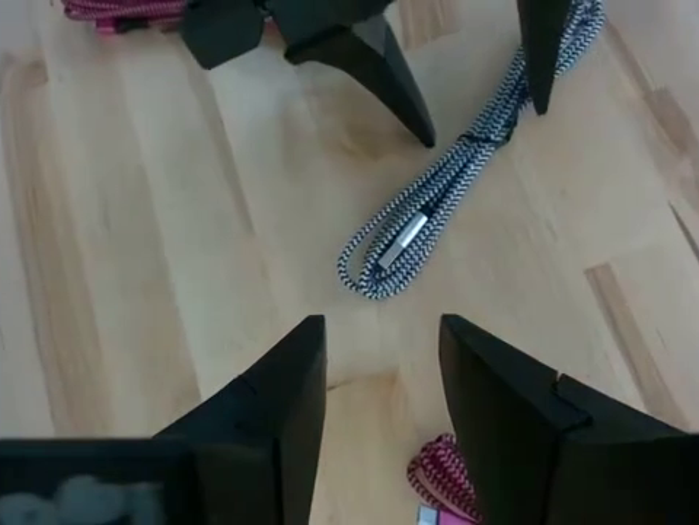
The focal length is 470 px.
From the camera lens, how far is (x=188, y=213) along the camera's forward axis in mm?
233

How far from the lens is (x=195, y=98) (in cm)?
24.5

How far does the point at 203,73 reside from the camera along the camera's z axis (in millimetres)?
247

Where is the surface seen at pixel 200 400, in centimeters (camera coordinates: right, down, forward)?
(-6.8, 6.3, 21.6)

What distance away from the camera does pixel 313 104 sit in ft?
0.765

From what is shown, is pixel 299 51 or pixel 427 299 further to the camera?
pixel 427 299

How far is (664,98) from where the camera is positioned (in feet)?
0.676

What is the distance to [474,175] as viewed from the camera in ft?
0.690

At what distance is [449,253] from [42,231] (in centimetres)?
20.8

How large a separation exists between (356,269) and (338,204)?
0.032 meters

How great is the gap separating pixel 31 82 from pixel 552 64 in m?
0.273

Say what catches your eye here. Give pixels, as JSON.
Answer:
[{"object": "cable", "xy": [446, 190]}]

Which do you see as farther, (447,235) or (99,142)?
(99,142)

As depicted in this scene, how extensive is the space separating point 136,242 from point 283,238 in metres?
0.076

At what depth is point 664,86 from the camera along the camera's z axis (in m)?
0.207

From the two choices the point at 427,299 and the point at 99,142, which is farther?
the point at 99,142

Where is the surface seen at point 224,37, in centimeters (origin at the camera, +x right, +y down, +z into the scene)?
(-4.7, -8.4, 17.6)

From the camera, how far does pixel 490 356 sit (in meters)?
0.082
